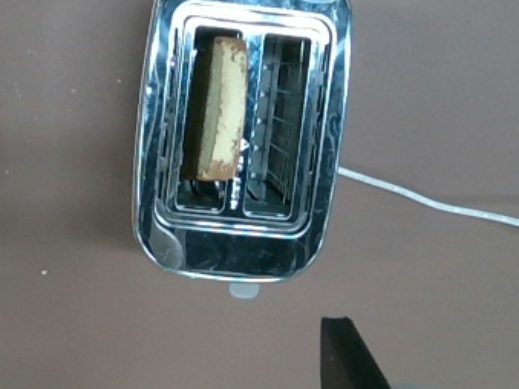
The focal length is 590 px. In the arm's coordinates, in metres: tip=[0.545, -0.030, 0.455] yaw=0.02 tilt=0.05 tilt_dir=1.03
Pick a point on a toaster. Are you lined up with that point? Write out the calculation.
Toaster: at (326, 51)
Going straight down, the gripper lands at: (157, 166)
Gap right in the image ~ 0.128 m
Gap up in the image ~ 0.084 m
Image right, in the arm's axes = (cos(yaw), sin(yaw)) = (cos(0.02), sin(0.02)) = (1.000, 0.020)
Image up, in the arm's axes = (-sin(yaw), cos(yaw)) = (-0.020, 1.000)
Move = gap right * image right + gap up * image up = 0.128 * (1.000, 0.020) + 0.084 * (-0.020, 1.000) = (0.126, 0.087) m
Goal = tip + move = (0.545, -0.030) + (0.126, 0.087) = (0.671, 0.057) m
Length of the move = sqrt(0.126**2 + 0.087**2) = 0.153 m
Lined up (within 0.02 m)? 0.153 >= 0.02, so no
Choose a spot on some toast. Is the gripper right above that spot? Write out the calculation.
Toast: at (221, 107)
Going straight down, the gripper lands at: (157, 166)
Gap right in the image ~ 0.044 m
Gap up in the image ~ 0.046 m
Image right, in the arm's axes = (cos(yaw), sin(yaw)) = (cos(0.02), sin(0.02)) = (1.000, 0.020)
Image up, in the arm's axes = (-sin(yaw), cos(yaw)) = (-0.020, 1.000)
Move = gap right * image right + gap up * image up = 0.044 * (1.000, 0.020) + 0.046 * (-0.020, 1.000) = (0.043, 0.047) m
Goal = tip + move = (0.545, -0.030) + (0.043, 0.047) = (0.588, 0.017) m
Length of the move = sqrt(0.043**2 + 0.047**2) = 0.064 m
Lined up (within 0.02 m)? 0.064 >= 0.02, so no
